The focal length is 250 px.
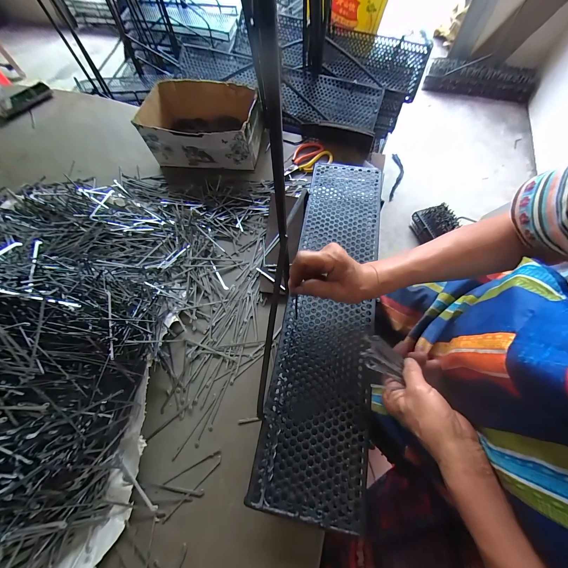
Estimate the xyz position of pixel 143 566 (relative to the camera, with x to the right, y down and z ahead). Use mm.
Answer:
(-200, 401, 357)

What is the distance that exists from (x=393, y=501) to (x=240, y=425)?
0.267 metres

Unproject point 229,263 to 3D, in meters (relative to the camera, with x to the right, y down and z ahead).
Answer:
(-0.122, -0.047, 0.561)

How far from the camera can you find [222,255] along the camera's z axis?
0.567 m

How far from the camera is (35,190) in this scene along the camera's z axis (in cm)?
63.3

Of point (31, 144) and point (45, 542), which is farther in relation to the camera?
point (31, 144)

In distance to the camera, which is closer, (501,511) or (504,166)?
(501,511)

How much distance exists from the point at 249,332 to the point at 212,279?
0.144 meters

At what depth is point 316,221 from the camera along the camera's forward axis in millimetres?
490

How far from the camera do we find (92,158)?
70.4 cm

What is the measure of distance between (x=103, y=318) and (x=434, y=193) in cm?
155.3

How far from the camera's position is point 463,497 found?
0.784ft

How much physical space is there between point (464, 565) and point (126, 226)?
826mm

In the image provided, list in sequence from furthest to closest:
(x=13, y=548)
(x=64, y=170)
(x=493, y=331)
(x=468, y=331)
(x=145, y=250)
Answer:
(x=64, y=170) → (x=145, y=250) → (x=13, y=548) → (x=468, y=331) → (x=493, y=331)

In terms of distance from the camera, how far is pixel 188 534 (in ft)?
1.204

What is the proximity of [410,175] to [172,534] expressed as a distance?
1.663 meters

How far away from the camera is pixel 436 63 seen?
5.383ft

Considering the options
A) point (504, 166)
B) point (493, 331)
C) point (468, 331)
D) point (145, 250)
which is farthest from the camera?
point (504, 166)

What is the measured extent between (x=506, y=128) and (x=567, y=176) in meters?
1.866

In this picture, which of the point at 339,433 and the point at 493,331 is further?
the point at 339,433

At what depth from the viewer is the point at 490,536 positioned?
222 millimetres

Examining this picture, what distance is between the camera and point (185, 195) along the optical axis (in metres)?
0.634

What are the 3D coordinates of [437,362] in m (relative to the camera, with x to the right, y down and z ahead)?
(0.199, 0.101, 0.325)
